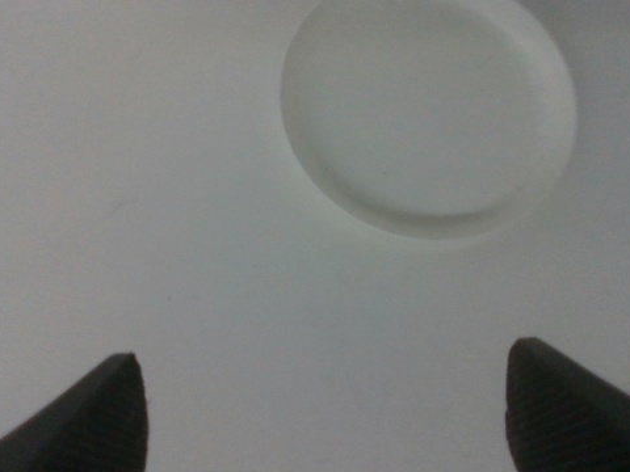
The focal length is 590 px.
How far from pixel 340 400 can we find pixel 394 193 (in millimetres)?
127

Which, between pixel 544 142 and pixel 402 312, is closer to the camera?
pixel 402 312

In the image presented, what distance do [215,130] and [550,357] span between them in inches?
11.82

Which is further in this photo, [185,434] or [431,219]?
[431,219]

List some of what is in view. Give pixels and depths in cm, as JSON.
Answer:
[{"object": "white bowl", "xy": [429, 117], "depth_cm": 37.4}]

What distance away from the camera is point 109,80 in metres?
0.38

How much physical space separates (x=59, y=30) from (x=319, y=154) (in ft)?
0.62

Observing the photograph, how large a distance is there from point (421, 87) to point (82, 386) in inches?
12.73

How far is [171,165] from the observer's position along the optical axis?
0.36 meters

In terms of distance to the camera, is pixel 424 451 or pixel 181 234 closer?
pixel 424 451

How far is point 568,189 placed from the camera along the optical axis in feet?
1.22

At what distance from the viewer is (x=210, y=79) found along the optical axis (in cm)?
38.2

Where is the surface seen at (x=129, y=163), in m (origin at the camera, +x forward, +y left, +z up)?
(0.365, 0.113, 0.045)

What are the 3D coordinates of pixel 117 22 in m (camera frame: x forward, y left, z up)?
(0.391, 0.129, 0.139)

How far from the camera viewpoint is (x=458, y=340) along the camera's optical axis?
343mm

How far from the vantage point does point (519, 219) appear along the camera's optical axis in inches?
14.33

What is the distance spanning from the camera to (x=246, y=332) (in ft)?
1.12

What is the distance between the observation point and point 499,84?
382 millimetres
